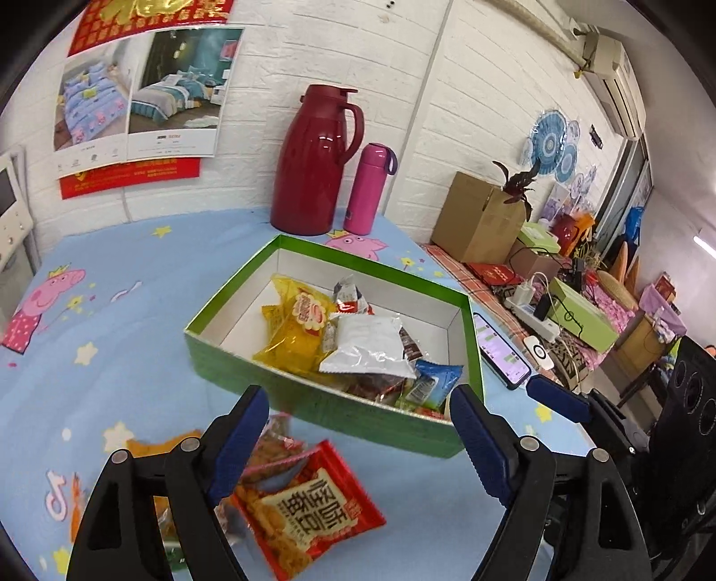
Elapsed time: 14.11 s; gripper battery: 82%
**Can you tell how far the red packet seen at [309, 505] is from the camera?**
approx. 6 in

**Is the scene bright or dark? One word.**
Bright

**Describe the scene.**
A robot gripper reaches over a table with a light blue patterned cloth, where an open green-edged box holds several snack packets and more packets lie in front of it. A dark red jug and a pink bottle stand behind the box against a white brick wall. To the right are a lit phone, cardboard boxes and assorted household clutter.

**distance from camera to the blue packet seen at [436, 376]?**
approx. 10 in

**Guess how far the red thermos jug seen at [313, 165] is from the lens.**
approx. 18 in

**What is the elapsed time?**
The elapsed time is 14.11 s.

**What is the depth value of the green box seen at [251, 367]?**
approx. 8 in

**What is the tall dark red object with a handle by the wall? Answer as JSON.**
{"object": "thermos jug"}

